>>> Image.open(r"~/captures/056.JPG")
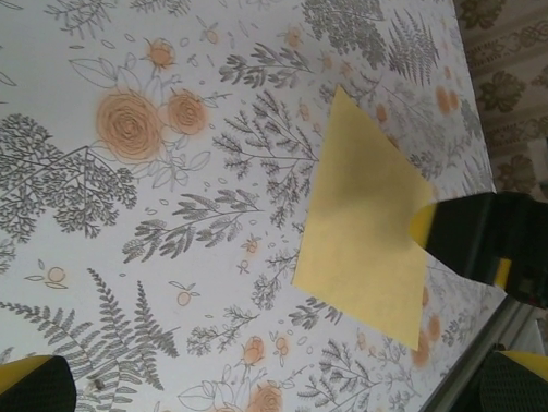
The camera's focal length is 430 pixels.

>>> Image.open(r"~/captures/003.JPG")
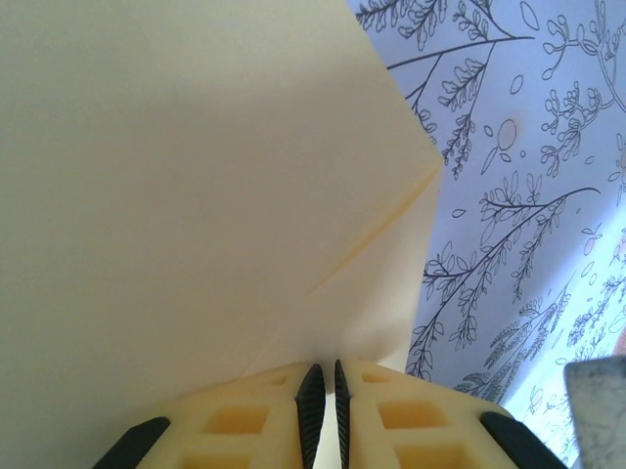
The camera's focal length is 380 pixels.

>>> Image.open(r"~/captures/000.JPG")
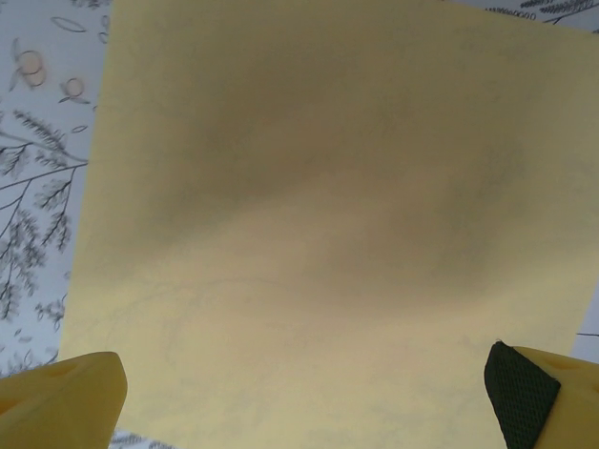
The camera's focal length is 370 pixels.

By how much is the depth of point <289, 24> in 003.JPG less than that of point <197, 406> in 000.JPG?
9.0 centimeters.
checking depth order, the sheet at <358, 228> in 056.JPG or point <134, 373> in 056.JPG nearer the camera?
Point <134, 373> in 056.JPG.
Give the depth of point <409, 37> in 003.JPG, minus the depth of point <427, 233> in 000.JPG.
-5.5 centimeters.
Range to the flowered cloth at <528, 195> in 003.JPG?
12.6 centimeters.
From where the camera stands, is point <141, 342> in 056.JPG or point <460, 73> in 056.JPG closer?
Point <141, 342> in 056.JPG.
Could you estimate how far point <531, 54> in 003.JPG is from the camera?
10.7 centimeters.
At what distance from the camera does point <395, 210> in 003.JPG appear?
9.2 centimeters.
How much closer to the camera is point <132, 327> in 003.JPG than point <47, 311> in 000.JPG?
9.4 centimeters.
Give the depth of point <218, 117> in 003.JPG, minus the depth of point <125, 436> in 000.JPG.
-9.9 centimeters.
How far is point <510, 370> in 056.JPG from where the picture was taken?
8.3 centimeters.
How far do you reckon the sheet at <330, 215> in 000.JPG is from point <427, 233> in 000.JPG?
3.6 centimeters.
